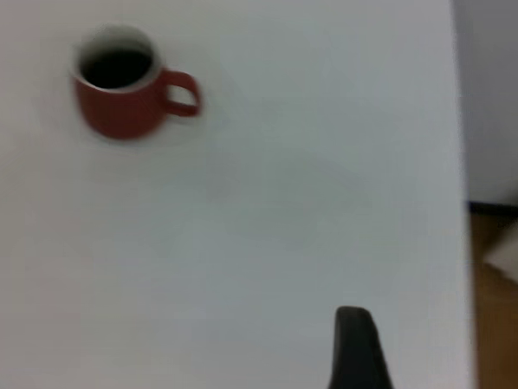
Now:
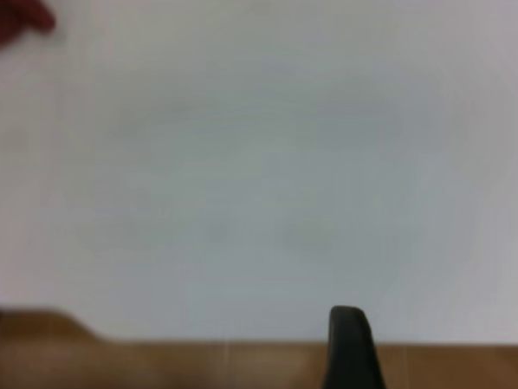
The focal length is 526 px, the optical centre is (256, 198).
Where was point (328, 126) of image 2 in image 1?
[253, 234]
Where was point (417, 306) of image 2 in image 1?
out of view
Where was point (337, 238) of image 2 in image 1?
[250, 340]
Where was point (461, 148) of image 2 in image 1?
[366, 267]
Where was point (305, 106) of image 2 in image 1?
[234, 213]
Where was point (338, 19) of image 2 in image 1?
[271, 141]
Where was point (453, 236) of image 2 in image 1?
hidden
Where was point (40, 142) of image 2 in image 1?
out of view
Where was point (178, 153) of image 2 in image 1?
[110, 244]
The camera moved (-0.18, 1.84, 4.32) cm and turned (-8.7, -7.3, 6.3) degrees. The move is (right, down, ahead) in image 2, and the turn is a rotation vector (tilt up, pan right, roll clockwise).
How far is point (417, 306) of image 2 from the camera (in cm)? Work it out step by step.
Match in image 1: out of view, so can't triangulate
Depth by eye: about 44.2 cm
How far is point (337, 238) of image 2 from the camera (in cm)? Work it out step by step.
Match in image 1: (250, 340)
Lens distortion: small
Without the rotation = (250, 340) rotated by (8.7, 7.3, -6.3) degrees = (328, 254)
Parallax in y = 254 - 238 = 16 px
Pixels from centre = 254 - 198 = 56 px
Depth = (focal length * move down - pixels from centre * move ahead) / parallax = (526 * 1.84 - 56 * 4.32) / 16 = (967.84 - 241.92) / 16 = 725.92 / 16 = 45.4 cm
